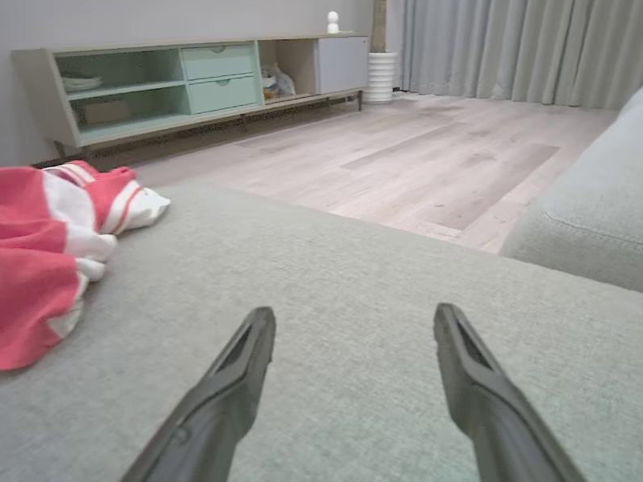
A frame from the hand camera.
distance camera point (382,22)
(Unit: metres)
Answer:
~3.200 m
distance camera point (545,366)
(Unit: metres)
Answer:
~0.174 m
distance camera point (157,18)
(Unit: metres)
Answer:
~2.211 m
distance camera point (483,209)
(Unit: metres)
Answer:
~1.312 m
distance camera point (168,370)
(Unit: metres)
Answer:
~0.191 m
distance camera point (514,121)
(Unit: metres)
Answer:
~2.559 m
